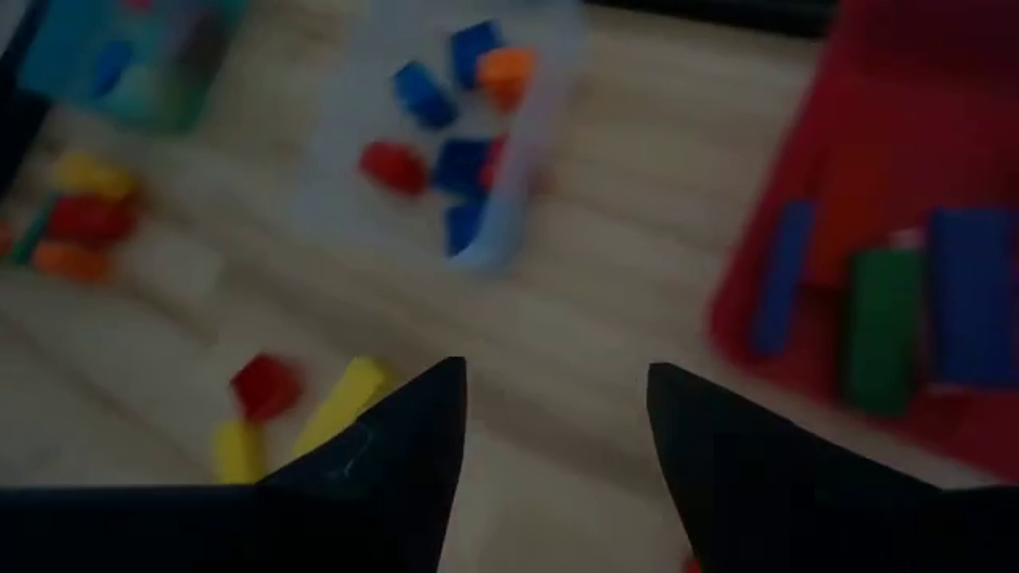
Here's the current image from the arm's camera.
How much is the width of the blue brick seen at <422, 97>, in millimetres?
25 millimetres
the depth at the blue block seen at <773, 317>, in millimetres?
232 millimetres
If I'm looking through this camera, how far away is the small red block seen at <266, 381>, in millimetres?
324 millimetres
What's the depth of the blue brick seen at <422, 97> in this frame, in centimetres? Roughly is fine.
32 centimetres
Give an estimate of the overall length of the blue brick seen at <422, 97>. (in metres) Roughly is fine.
0.04 metres
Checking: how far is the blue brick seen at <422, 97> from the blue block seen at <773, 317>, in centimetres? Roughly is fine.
24 centimetres
